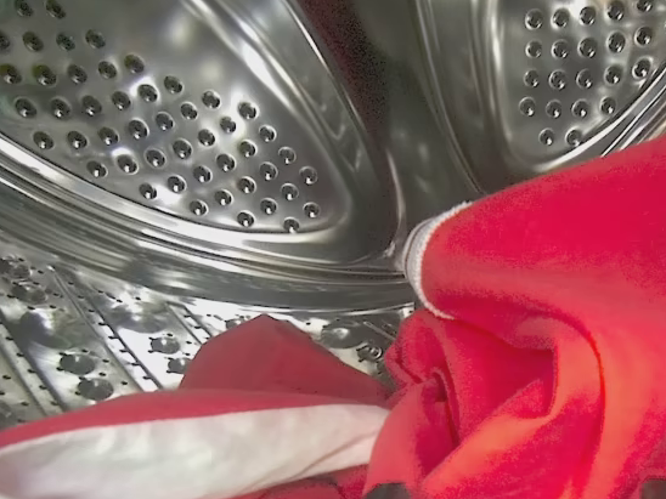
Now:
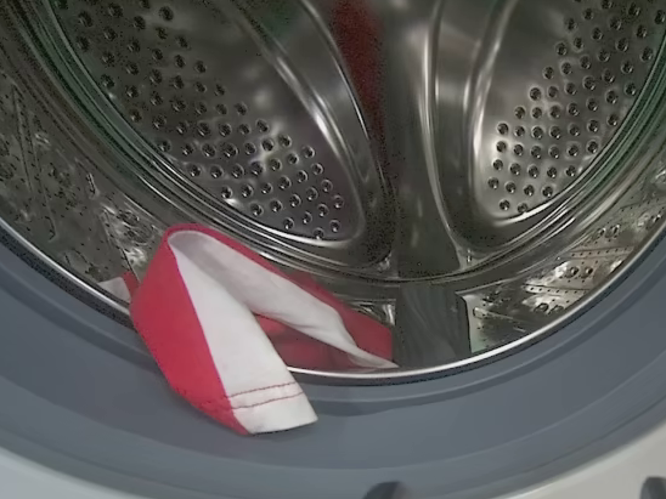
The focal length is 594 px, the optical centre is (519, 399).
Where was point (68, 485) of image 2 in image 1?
out of view
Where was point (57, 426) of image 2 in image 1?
out of view
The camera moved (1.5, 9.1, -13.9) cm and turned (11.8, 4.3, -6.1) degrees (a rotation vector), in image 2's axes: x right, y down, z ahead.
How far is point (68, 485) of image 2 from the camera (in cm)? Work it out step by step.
In image 1: out of view, so can't triangulate
Depth ≈ 20.3 cm
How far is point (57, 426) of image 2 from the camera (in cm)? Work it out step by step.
In image 1: out of view, so can't triangulate
Depth ≈ 18.6 cm
